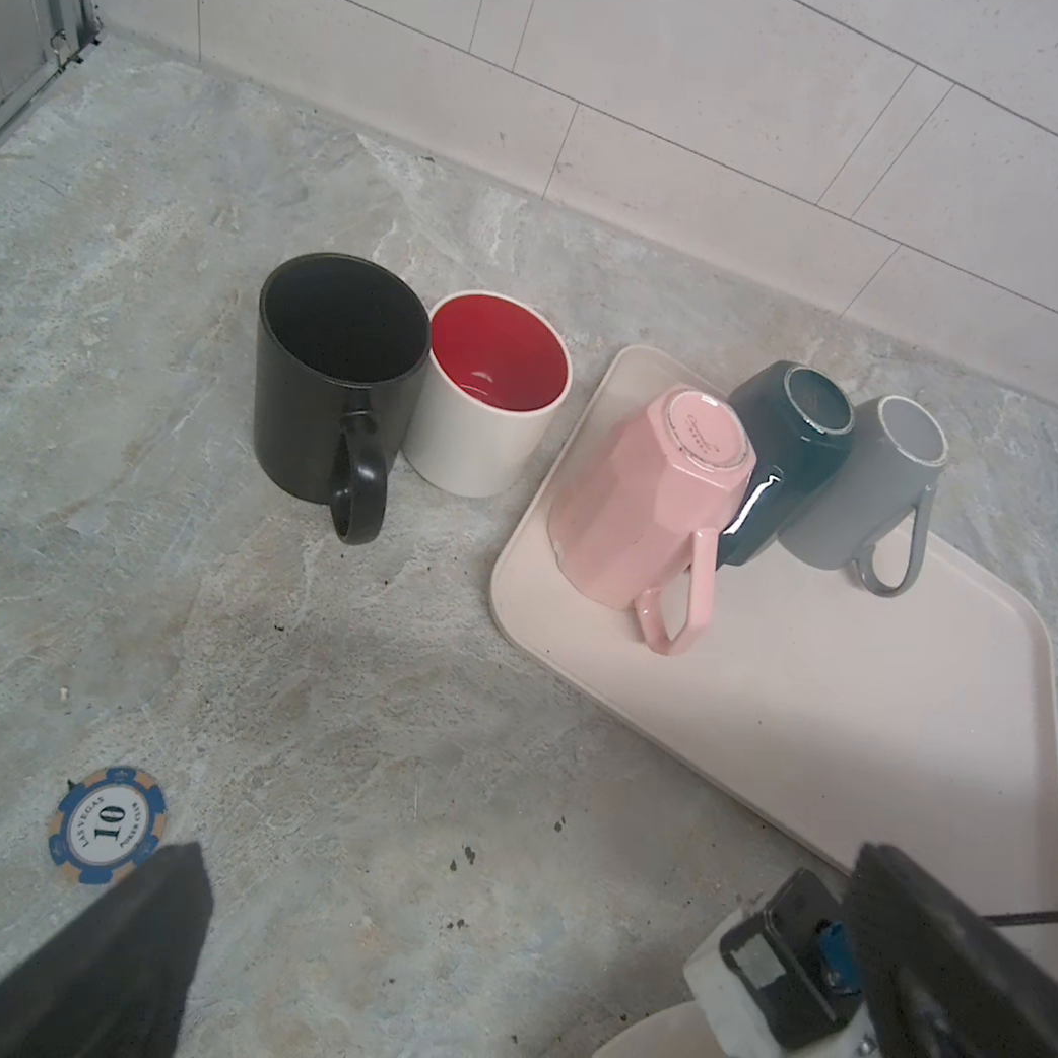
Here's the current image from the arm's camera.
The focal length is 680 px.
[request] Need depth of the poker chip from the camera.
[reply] 27.1 cm
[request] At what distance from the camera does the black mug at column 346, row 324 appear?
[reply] 36.6 cm
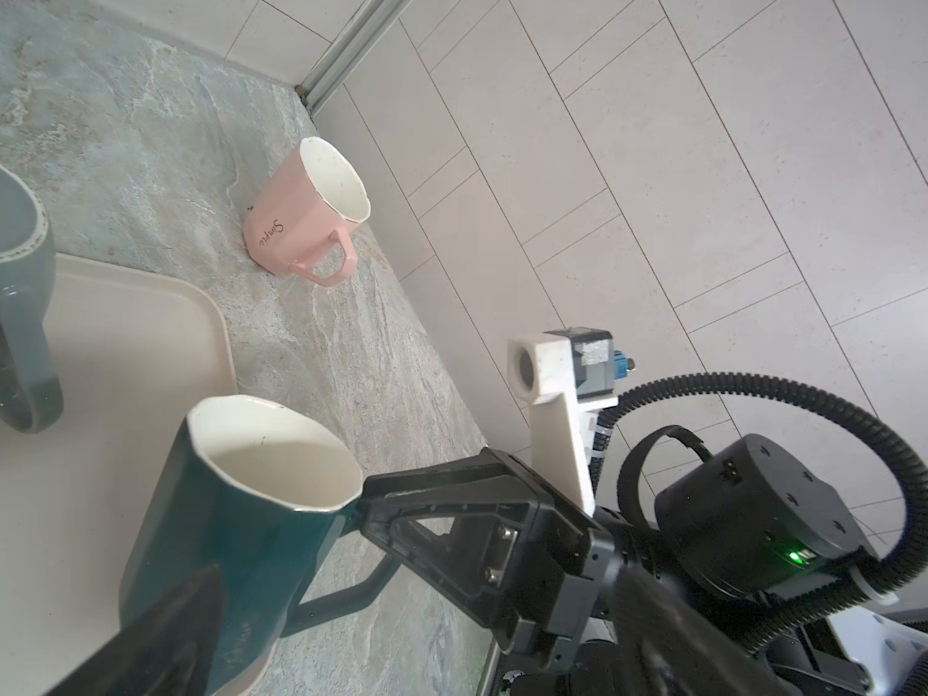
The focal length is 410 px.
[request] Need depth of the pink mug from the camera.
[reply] 35.4 cm
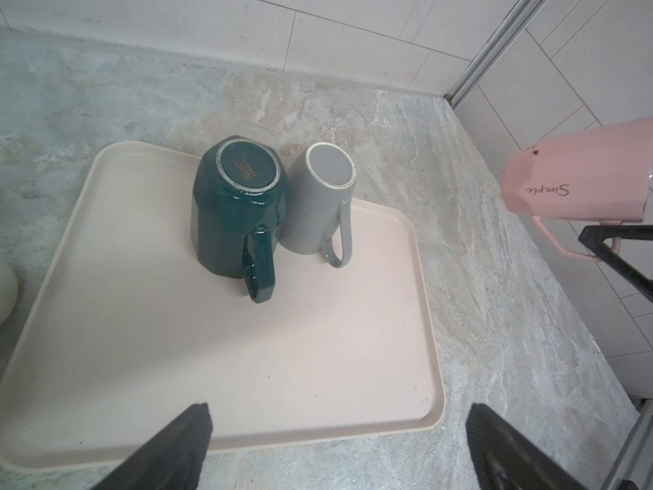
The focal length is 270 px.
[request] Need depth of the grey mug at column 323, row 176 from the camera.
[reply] 25.1 cm
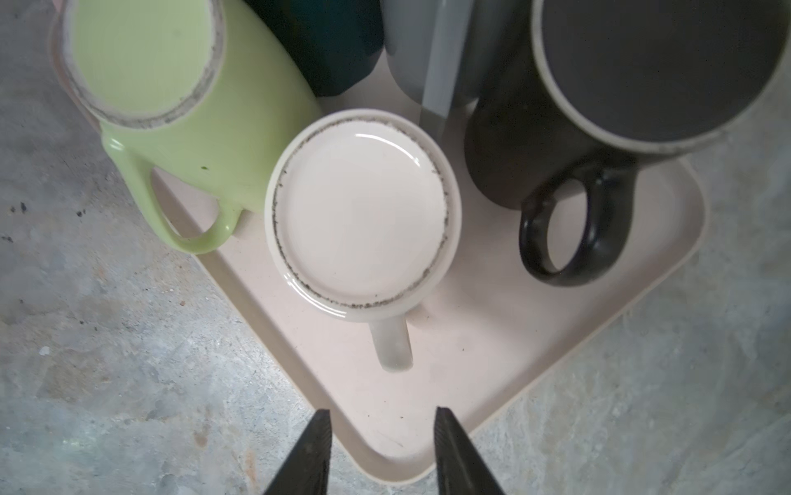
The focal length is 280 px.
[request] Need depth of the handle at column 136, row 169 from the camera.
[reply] 11.0 cm
